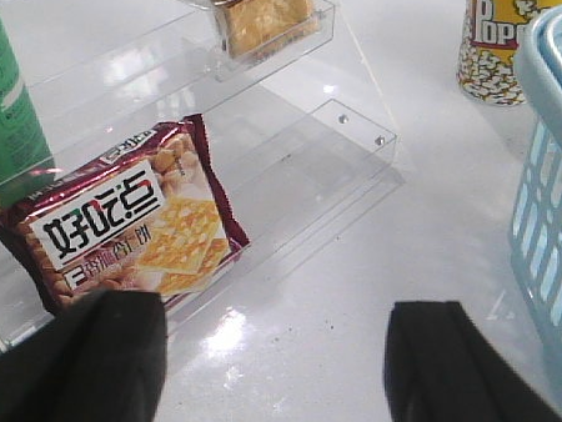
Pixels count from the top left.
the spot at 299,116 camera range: 60.5 cm
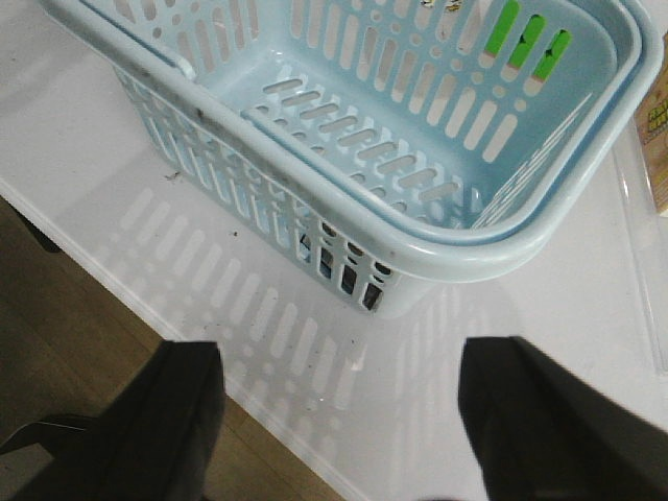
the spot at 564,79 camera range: 33.7 cm
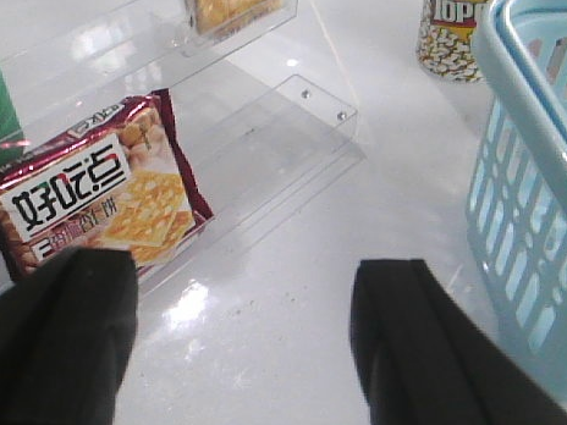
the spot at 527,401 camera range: 8.1 cm
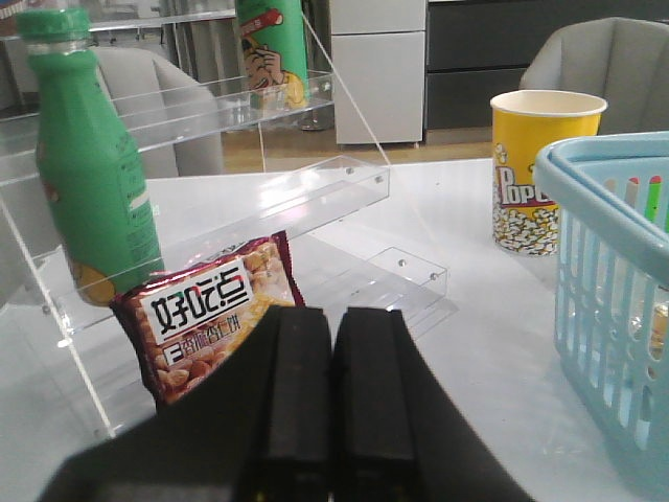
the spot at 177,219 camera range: 77.4 cm
